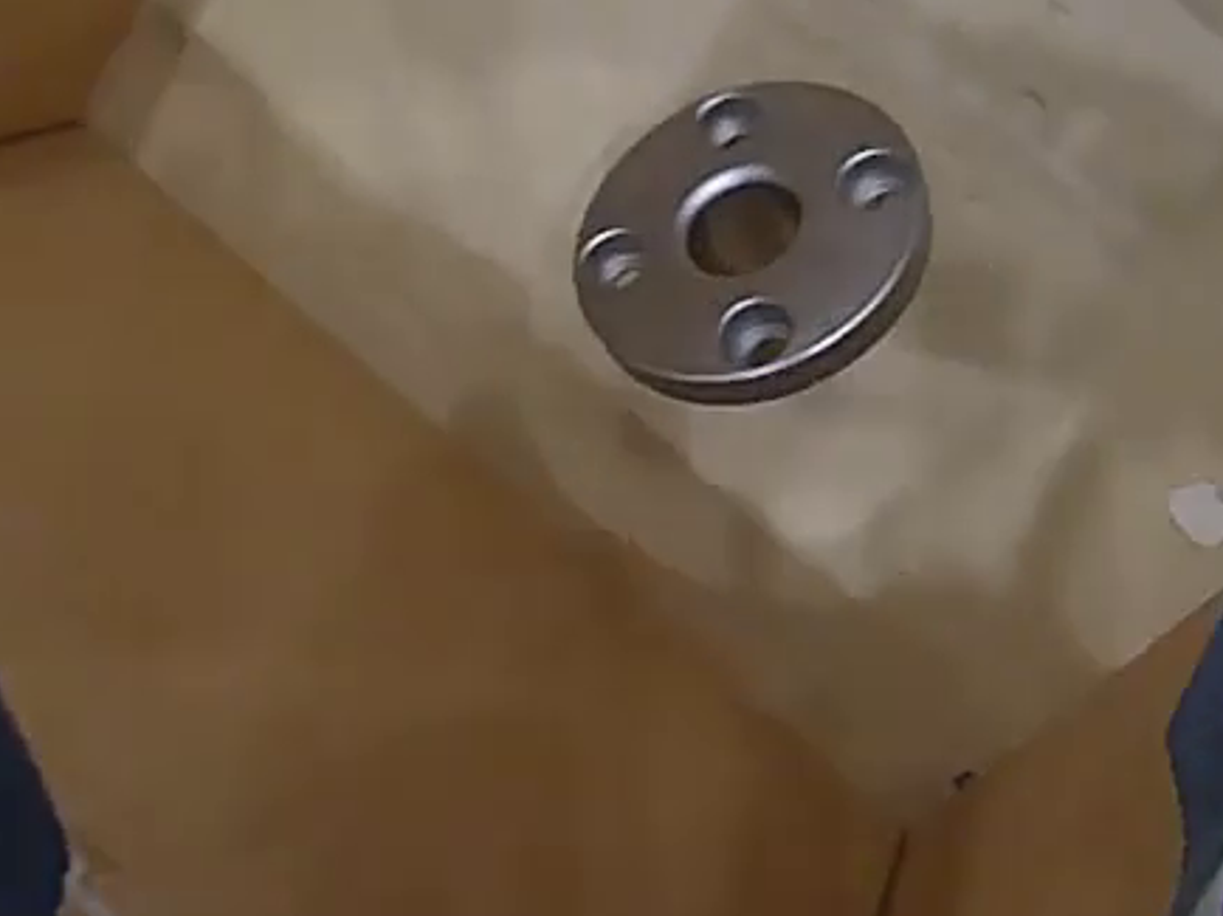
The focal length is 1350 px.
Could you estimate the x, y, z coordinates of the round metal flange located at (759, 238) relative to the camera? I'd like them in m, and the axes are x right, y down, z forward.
(0.031, -0.038, 0.238)
